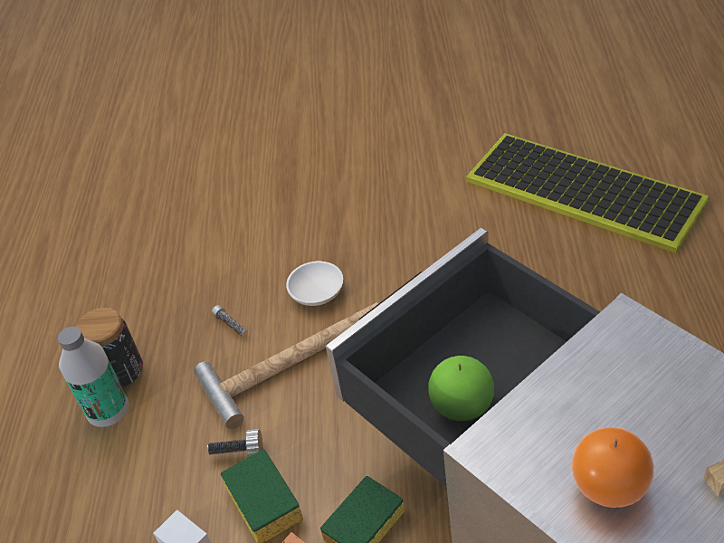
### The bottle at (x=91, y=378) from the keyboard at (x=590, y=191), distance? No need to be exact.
Approximately 0.8 m

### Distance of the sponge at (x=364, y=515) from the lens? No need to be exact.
Approximately 1.1 m

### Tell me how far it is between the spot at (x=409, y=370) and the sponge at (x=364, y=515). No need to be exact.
Approximately 0.2 m

